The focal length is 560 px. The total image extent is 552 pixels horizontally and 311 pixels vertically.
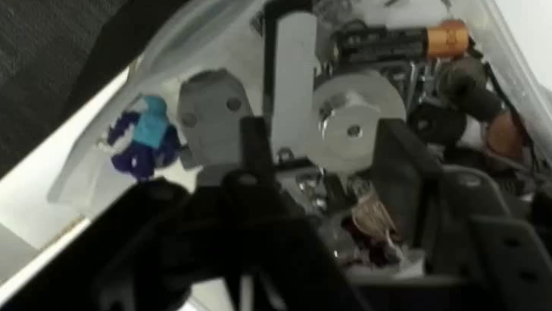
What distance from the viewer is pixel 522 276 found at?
9.2 centimetres

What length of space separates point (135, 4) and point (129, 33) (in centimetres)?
21.3

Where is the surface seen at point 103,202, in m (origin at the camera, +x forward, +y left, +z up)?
(0.205, 0.065, -0.018)

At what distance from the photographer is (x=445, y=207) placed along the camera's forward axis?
124mm

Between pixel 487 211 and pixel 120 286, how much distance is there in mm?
73

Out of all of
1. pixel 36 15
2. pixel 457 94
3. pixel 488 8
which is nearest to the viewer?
pixel 488 8

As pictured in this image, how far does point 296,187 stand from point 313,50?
0.210 feet

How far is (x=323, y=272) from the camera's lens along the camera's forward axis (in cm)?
9.0

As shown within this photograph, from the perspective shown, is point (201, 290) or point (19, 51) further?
point (19, 51)

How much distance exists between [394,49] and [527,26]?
0.18m

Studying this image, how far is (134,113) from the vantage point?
0.699 feet

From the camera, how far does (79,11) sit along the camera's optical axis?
1.08 meters

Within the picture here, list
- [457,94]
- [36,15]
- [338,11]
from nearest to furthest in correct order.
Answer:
[338,11] → [457,94] → [36,15]

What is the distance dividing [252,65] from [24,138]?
1136mm

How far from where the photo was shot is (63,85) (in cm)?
115.0

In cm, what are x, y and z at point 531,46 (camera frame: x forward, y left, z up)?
(35.7, -15.6, 6.8)

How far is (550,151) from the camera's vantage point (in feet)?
0.71

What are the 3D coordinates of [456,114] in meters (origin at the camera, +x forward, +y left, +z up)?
(0.232, -0.072, 0.017)

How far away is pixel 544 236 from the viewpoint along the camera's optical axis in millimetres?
124

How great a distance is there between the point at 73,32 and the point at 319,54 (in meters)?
1.01

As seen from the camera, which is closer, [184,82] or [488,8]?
[488,8]

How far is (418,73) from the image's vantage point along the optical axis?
0.22 m

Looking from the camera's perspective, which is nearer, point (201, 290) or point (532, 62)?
point (201, 290)
